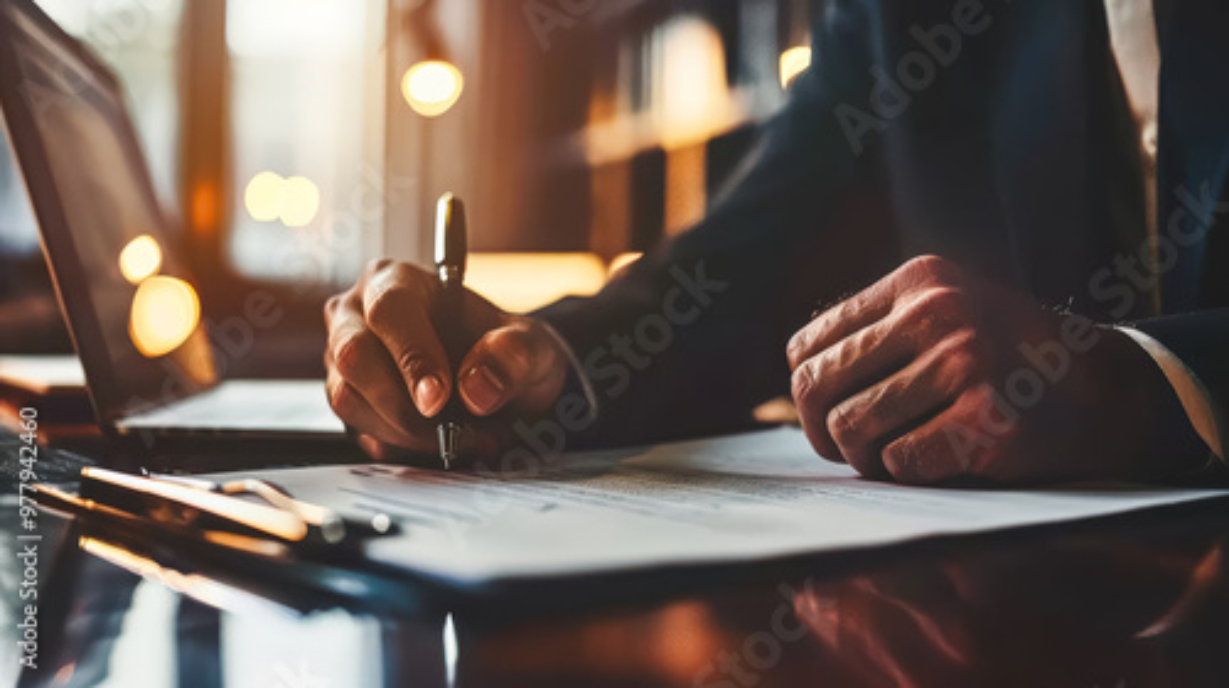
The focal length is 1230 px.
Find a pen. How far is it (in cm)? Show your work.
Pixel: (451, 310)
Opposite edges: (451, 195), (451, 465)
Size in pixels = 465 - 195 = 270 px
Physical size: about 13.0 cm
Depth = focal length * physical size / size in pixels = 1230 * 13.0 / 270 = 59.2 cm
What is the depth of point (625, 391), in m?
0.71
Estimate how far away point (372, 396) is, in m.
0.56
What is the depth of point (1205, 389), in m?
0.51
